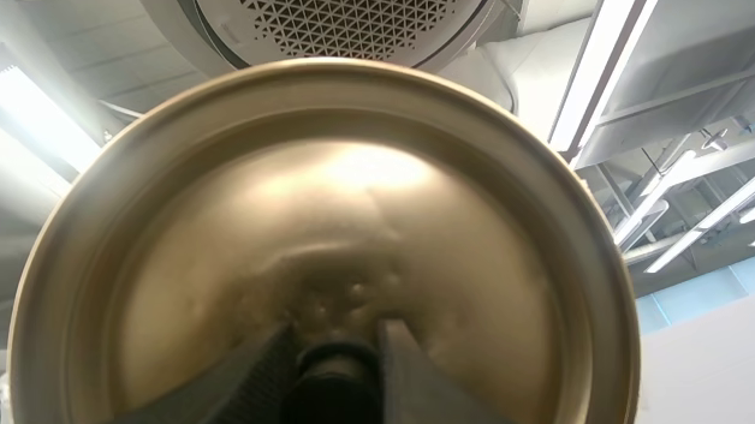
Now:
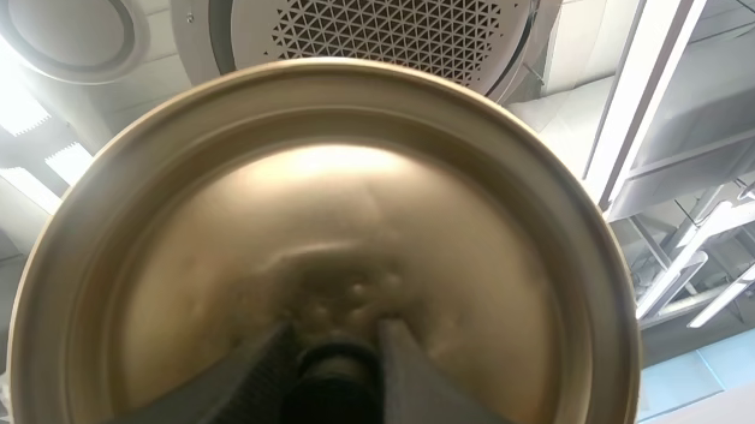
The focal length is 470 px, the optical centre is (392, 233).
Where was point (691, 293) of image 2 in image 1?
[650, 241]
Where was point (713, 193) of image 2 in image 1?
[679, 143]
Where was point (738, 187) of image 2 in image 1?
[703, 137]
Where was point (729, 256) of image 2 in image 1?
[687, 205]
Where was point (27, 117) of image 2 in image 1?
out of view
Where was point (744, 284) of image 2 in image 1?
[700, 232]
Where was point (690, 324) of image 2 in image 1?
[647, 270]
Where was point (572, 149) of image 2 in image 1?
[546, 93]
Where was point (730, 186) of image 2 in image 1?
[695, 136]
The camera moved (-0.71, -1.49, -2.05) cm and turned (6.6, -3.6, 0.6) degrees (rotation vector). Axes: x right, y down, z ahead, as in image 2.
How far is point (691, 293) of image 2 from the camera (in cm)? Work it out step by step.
Same point in image 1: (650, 241)
Lens distortion: small
Without the rotation = (650, 241) rotated by (-6.6, 3.6, -0.6) degrees = (693, 294)
Disparity in x = 693 - 691 = 2 px, too small to triangulate
Depth by eye ≈ 562.6 cm
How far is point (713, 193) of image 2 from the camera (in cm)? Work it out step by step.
Same point in image 1: (679, 143)
Lens distortion: small
Without the rotation = (679, 143) rotated by (-6.6, 3.6, -0.6) degrees = (715, 192)
Disparity in x = 715 - 713 = 2 px, too small to triangulate
Depth by eye ≈ 332.7 cm
